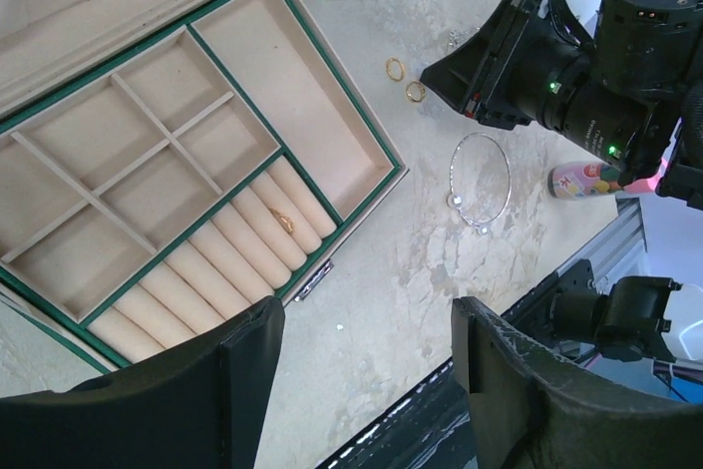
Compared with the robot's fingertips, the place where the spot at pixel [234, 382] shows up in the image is lower.
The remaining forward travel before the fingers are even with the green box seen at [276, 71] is 19.0 centimetres.
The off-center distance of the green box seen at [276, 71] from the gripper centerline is 7.1 centimetres left.
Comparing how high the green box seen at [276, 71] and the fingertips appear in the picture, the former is higher.
